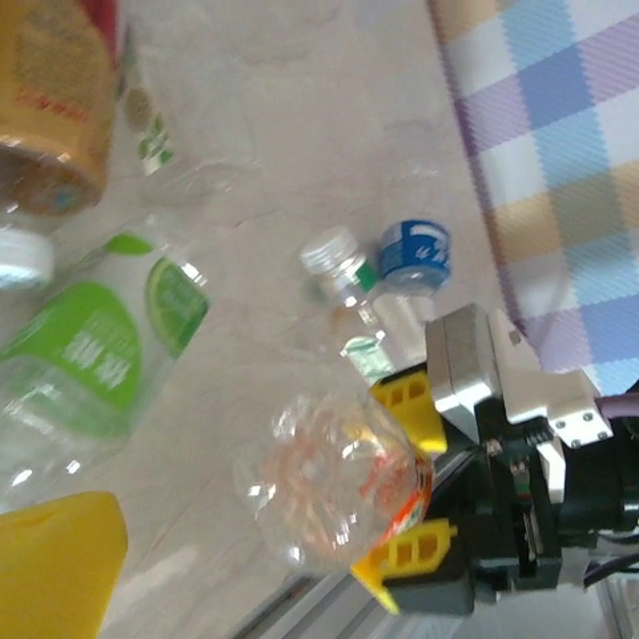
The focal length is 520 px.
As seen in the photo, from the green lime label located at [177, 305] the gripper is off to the right.
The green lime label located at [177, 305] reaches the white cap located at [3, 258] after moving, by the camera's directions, 5.3 centimetres to the left, 1.7 centimetres up and 4.2 centimetres back.
